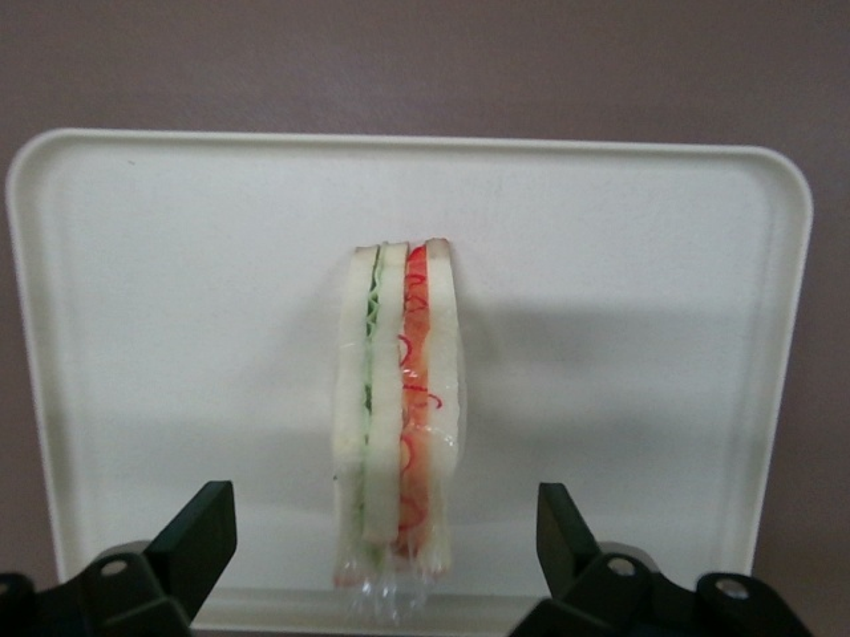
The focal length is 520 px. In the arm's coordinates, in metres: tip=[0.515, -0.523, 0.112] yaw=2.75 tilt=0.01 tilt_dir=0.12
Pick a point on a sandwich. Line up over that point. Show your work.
Sandwich: pixel (399, 397)
Where the gripper would land: (395, 461)
Gap right in the picture: about 0.001 m
Gap up in the picture: about 0.019 m
Picture right, in the arm's axes = (cos(yaw), sin(yaw)) = (cos(2.75), sin(2.75)) = (-0.924, 0.382)
Picture up, in the arm's axes = (-sin(yaw), cos(yaw)) = (-0.382, -0.924)
Move = gap right * picture right + gap up * picture up = 0.001 * (-0.924, 0.382) + 0.019 * (-0.382, -0.924) = (-0.008, -0.017) m
Target = tip + move = (0.515, -0.523) + (-0.008, -0.017) = (0.507, -0.540) m
Length of the move = sqrt((-0.008)^2 + (-0.017)^2) = 0.019 m
Lined up to begin with (within 0.02 m)? 0.019 < 0.02, so yes
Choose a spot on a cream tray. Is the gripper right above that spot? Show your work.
Cream tray: pixel (160, 266)
Where the gripper would land: (395, 461)
Gap right in the picture: about -0.123 m
Gap up in the picture: about 0.066 m
Picture right, in the arm's axes = (cos(yaw), sin(yaw)) = (cos(2.75), sin(2.75)) = (-0.924, 0.382)
Picture up, in the arm's axes = (-sin(yaw), cos(yaw)) = (-0.382, -0.924)
Move = gap right * picture right + gap up * picture up = -0.123 * (-0.924, 0.382) + 0.066 * (-0.382, -0.924) = (0.088, -0.108) m
Target = tip + move = (0.515, -0.523) + (0.088, -0.108) = (0.603, -0.631) m
Length of the move = sqrt(0.088^2 + (-0.108)^2) = 0.139 m
Lined up (within 0.02 m)? 0.139 >= 0.02, so no
